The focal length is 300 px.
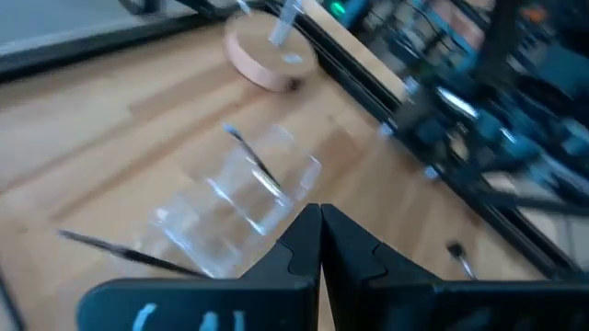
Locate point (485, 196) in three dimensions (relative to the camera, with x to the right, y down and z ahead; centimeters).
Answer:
(32.0, 4.7, 50.1)

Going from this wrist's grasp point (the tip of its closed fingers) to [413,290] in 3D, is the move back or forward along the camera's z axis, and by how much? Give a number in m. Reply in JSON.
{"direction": "back", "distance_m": 0.067}

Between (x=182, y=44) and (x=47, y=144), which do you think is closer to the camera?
(x=47, y=144)

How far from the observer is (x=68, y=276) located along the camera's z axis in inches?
8.83

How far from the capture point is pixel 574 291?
0.116ft

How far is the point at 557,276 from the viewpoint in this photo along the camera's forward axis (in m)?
0.50

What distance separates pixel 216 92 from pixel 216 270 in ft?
0.73

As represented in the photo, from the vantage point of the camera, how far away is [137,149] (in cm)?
29.8

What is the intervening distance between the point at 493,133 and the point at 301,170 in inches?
8.39

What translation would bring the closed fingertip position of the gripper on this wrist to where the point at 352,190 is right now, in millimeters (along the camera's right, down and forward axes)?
(65, 11, 297)

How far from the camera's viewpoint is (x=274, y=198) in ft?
1.13

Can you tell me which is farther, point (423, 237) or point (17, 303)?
point (423, 237)

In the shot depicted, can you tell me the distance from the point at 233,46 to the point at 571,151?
397mm

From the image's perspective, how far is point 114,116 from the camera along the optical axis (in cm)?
30.5

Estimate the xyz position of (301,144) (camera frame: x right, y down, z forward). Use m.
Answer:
(0.006, -0.032, 0.407)

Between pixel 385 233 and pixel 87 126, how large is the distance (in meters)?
0.36

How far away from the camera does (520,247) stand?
510 millimetres

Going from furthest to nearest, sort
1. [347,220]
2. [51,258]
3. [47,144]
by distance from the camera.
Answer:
[47,144] > [51,258] > [347,220]

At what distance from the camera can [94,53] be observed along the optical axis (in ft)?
1.07

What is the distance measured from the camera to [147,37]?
36.7 centimetres

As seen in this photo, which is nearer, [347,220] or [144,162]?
[347,220]

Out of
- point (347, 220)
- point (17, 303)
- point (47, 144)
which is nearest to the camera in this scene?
point (347, 220)

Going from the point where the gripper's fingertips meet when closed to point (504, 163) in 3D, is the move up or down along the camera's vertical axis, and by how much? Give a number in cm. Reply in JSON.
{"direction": "up", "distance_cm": 2.4}

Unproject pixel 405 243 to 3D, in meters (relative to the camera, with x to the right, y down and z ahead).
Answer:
(0.147, 0.101, 0.402)

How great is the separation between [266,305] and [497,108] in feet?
1.10

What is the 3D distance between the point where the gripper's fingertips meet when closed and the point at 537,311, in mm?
76

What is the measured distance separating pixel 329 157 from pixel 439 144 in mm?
217
